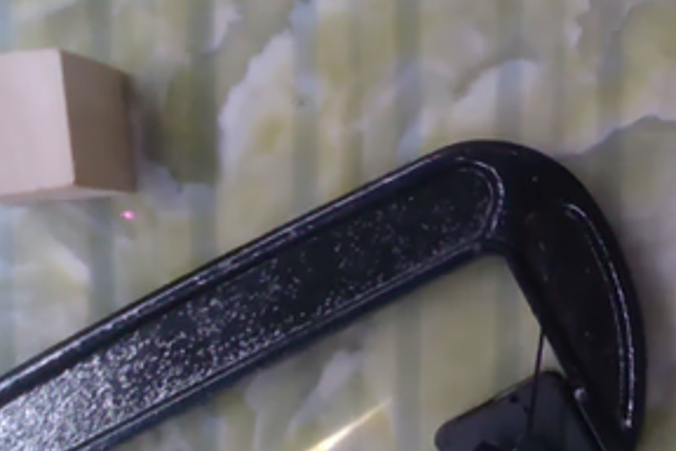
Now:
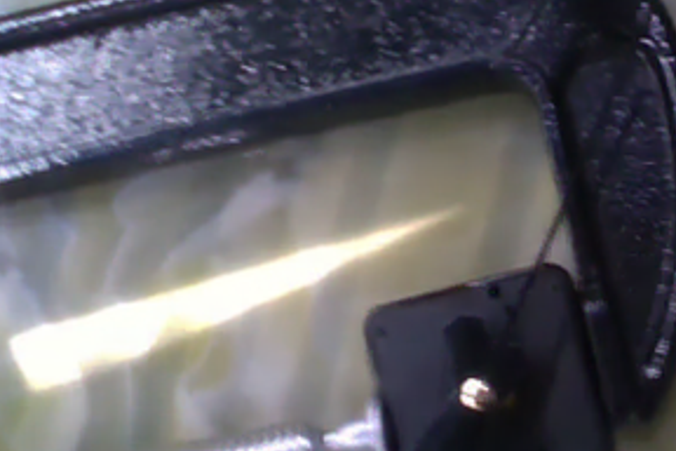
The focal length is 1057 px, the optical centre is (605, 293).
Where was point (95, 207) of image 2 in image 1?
[233, 404]
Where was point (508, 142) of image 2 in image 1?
[494, 288]
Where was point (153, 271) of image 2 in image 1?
[283, 434]
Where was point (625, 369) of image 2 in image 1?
[610, 427]
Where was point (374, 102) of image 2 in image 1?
[401, 292]
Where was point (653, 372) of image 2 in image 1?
[629, 422]
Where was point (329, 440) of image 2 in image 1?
out of view
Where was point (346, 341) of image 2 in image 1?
[423, 448]
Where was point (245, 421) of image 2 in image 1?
out of view
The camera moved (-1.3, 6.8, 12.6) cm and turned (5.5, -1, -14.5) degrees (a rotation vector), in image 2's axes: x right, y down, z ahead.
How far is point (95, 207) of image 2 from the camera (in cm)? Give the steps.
In image 1: (233, 404)
Lens distortion: small
Corrected for the turn = (233, 404) rotated by (-5.5, 1, 14.5) degrees = (221, 410)
Parallax in y = 410 − 207 = 203 px
Pixels from centre = 410 − 293 = 117 px
Depth = (focal length × move down − pixels from centre × move ahead) ÷ parallax = (1057 × 6.8 − 117 × 12.6) ÷ 203 = (7187.6 − 1474.2) ÷ 203 = 5713.4 ÷ 203 = 28.1 cm
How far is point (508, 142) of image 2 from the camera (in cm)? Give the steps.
In image 1: (494, 288)
Lens distortion: small
Corrected for the turn = (494, 288) rotated by (-5.5, 1, 14.5) degrees = (504, 363)
Parallax in y = 363 − 142 = 221 px
Pixels from centre = 363 − 293 = 70 px
Depth = (focal length × move down − pixels from centre × move ahead) ÷ parallax = (1057 × 6.8 − 70 × 12.6) ÷ 221 = (7187.6 − 882) ÷ 221 = 6305.6 ÷ 221 = 28.5 cm
